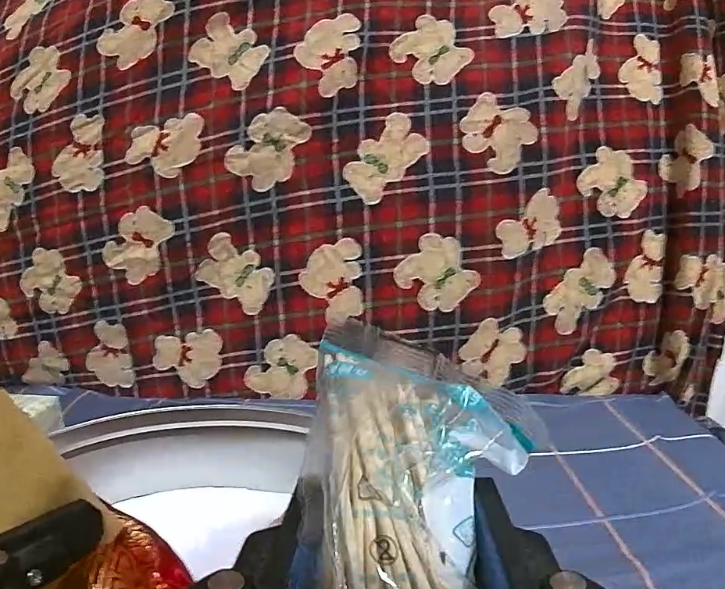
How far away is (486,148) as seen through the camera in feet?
1.368

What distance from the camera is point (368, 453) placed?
108mm

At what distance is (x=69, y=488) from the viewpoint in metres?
0.119

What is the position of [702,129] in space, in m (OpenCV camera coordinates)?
(0.338, -0.185, 0.379)

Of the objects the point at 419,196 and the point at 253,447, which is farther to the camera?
the point at 419,196

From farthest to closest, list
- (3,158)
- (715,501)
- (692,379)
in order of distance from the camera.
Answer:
(692,379) → (3,158) → (715,501)

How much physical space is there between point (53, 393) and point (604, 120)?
64.1 cm

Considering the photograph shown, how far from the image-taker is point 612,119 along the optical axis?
41.6cm

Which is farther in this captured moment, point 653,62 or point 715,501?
point 653,62

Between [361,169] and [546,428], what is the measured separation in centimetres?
28.7

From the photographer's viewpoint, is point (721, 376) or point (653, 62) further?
point (721, 376)

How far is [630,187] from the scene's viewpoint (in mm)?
422

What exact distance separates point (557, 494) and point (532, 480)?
0.079ft

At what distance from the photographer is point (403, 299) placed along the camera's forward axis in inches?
17.68

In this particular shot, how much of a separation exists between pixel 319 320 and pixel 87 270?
24.0 centimetres

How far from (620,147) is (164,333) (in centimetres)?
49.3

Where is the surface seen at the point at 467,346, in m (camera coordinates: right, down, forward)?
(0.101, 0.049, 0.454)

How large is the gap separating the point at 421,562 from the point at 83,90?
478 millimetres

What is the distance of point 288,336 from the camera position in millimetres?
457

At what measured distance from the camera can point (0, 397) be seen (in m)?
0.141

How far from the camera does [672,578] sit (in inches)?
7.56

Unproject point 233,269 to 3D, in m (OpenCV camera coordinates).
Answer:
(-0.121, -0.026, 0.442)

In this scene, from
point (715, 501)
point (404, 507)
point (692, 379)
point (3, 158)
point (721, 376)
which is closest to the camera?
point (404, 507)
